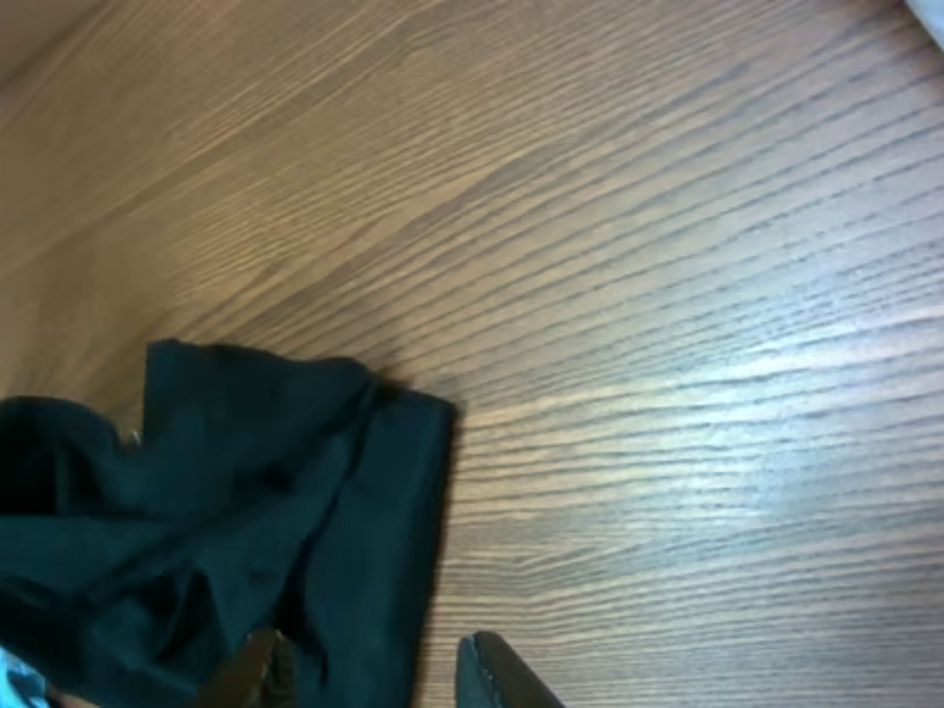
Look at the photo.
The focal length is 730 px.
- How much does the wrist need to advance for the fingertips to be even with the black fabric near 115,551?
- 291 mm
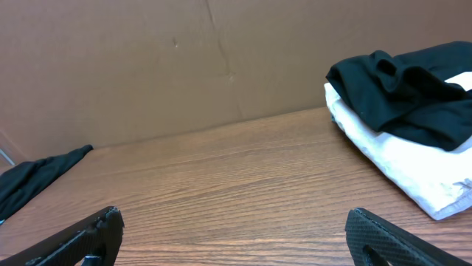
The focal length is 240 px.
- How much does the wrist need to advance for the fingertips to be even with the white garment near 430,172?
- 156 mm
